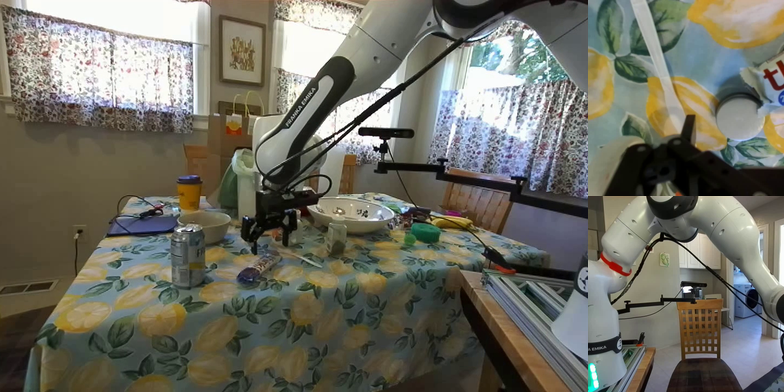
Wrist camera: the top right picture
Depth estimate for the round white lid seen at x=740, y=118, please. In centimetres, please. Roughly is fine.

Roughly 17cm

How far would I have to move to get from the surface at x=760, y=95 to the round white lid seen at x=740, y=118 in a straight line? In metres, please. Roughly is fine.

Roughly 0.03m

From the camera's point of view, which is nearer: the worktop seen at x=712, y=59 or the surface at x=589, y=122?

The worktop seen at x=712, y=59

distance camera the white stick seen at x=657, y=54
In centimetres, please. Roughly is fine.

Roughly 17cm

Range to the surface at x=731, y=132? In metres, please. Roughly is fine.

Roughly 0.18m

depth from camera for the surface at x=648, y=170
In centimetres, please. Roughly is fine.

Roughly 10cm

